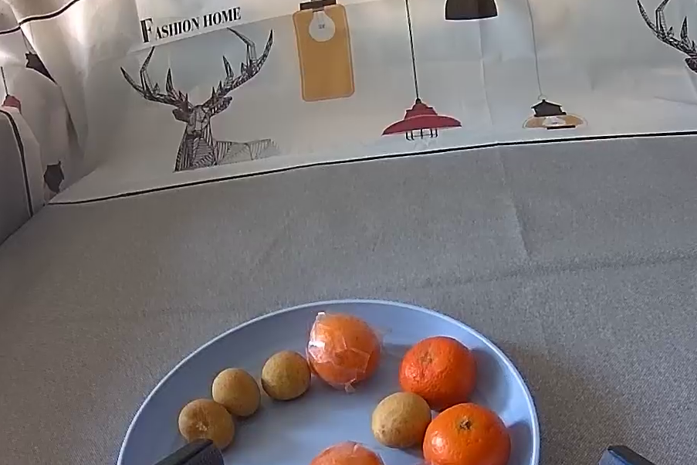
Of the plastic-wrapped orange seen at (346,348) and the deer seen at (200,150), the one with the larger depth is the deer.
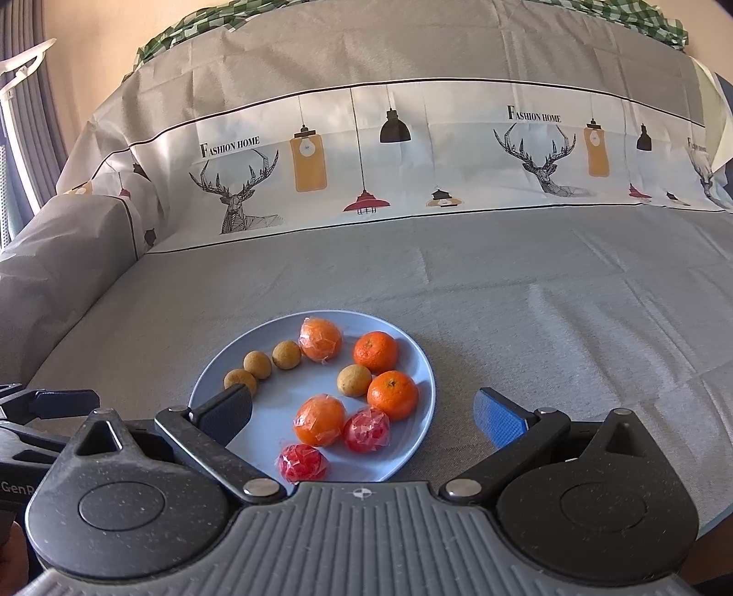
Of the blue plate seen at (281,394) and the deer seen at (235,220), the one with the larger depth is the deer.
